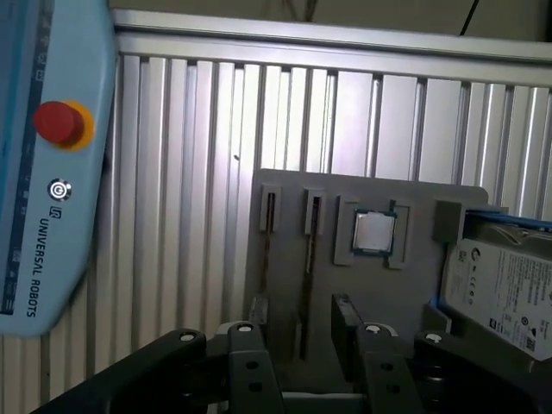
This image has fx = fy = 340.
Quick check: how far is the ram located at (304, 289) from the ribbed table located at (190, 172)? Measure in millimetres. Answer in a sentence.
From the ram located at (304, 289) to the ribbed table located at (190, 172) it is 141 mm.
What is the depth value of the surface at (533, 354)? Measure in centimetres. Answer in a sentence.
The estimated depth of the surface at (533, 354) from the camera is 19.8 cm.
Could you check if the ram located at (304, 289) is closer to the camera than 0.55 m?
yes
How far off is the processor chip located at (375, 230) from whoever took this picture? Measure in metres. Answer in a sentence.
The processor chip located at (375, 230) lies at roughly 0.283 m from the camera.
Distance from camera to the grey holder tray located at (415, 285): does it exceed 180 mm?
yes
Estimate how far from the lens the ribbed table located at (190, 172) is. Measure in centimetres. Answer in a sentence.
From the lens, the ribbed table located at (190, 172) is about 29.4 cm away.
